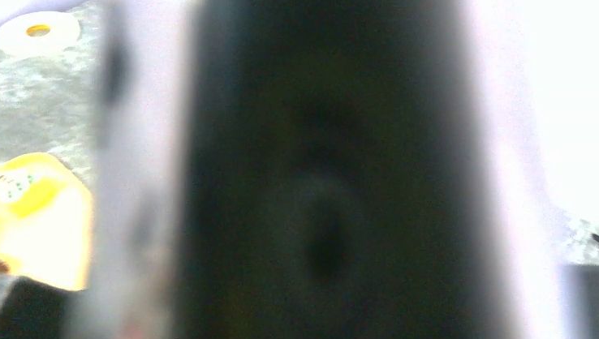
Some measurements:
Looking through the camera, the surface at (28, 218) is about 16.9in away.
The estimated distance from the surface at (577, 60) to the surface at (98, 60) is 27.2in.
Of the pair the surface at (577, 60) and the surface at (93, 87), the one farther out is the surface at (93, 87).
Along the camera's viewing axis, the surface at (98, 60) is 24.1in out.
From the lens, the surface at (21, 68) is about 23.2in away.
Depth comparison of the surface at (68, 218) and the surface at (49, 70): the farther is the surface at (49, 70).
